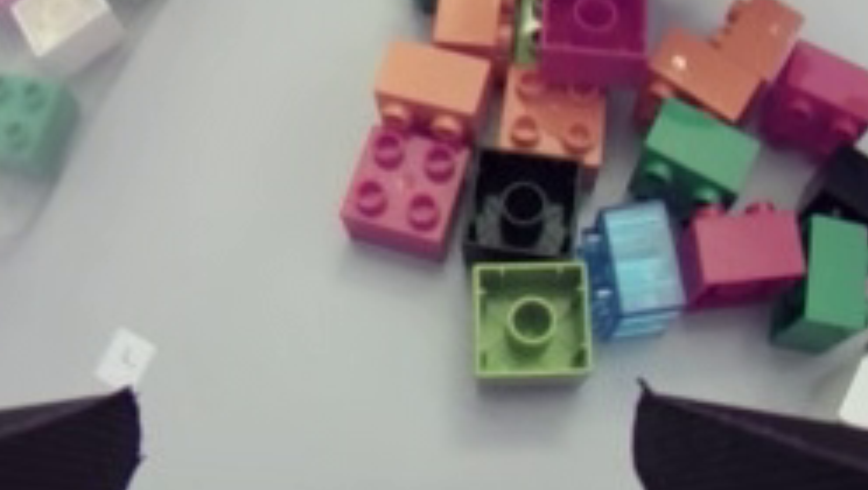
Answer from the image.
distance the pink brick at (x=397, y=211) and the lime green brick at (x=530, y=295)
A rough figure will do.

0.05 meters

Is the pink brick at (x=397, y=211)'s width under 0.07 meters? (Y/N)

Y

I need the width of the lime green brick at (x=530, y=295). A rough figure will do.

0.03 meters

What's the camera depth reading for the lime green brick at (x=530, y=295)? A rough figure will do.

0.22 meters

